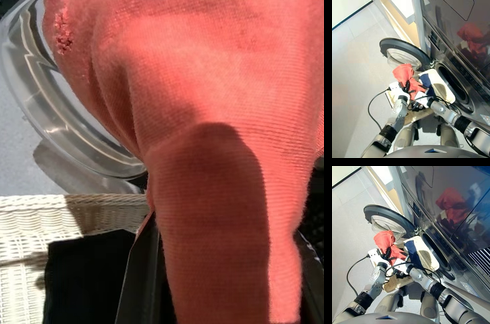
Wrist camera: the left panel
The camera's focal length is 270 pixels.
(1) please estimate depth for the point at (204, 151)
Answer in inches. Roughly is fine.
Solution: About 2 inches.
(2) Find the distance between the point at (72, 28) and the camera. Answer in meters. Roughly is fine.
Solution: It's 0.09 meters away.
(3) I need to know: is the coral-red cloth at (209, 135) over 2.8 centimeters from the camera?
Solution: yes
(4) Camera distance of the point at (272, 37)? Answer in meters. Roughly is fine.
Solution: 0.06 meters or so.
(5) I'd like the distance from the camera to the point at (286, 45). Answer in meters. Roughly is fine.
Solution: Around 0.06 meters.
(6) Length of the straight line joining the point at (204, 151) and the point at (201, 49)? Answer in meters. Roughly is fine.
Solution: I'd say 0.03 meters.
